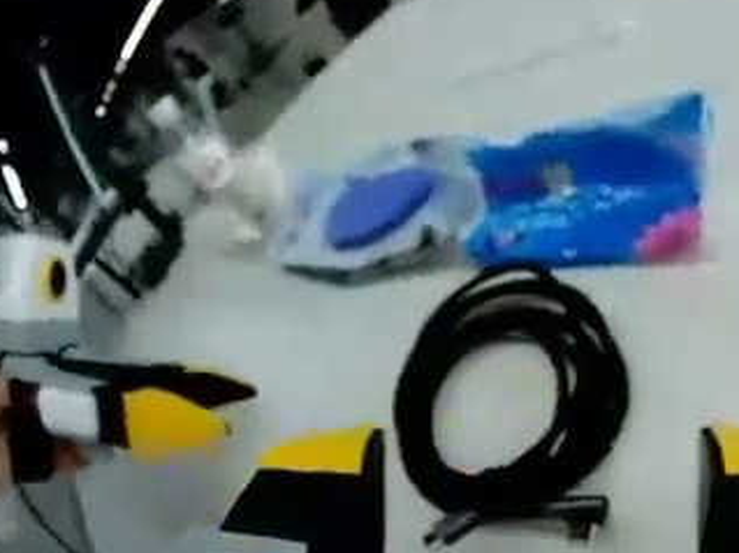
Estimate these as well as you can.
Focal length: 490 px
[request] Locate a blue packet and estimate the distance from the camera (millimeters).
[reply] 596,181, 215 mm
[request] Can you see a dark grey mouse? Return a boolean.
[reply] False
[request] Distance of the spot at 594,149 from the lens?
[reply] About 212 mm.
